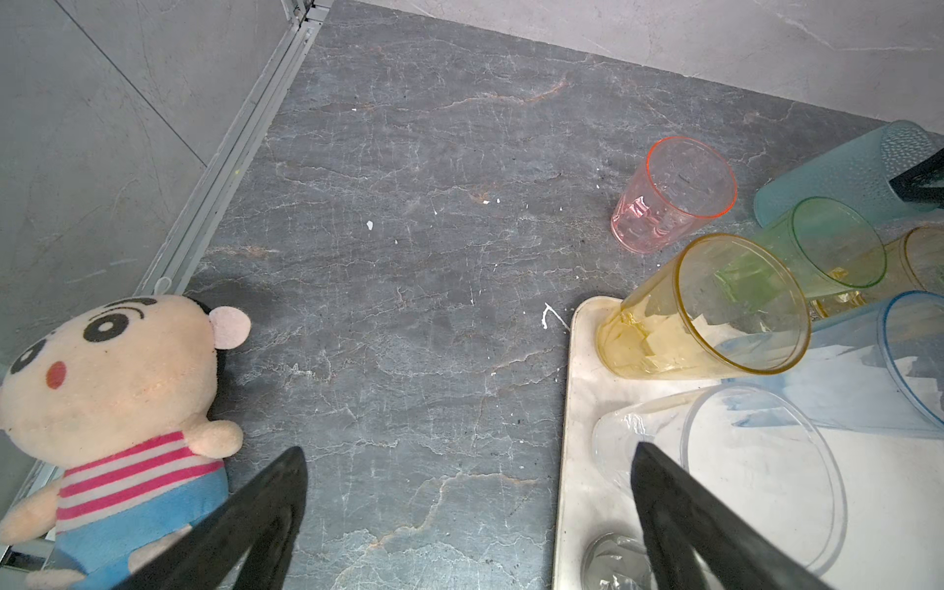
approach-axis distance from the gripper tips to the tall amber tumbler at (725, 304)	0.14 meters
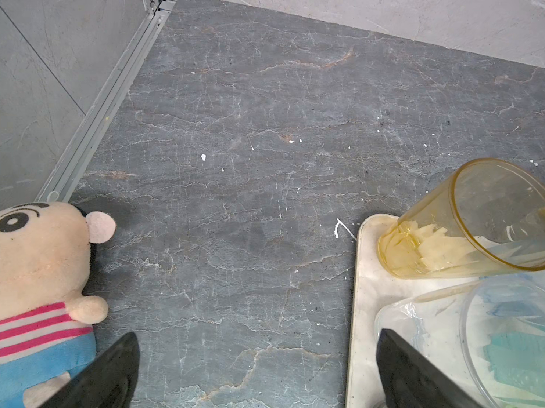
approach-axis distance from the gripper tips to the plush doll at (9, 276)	0.09 meters
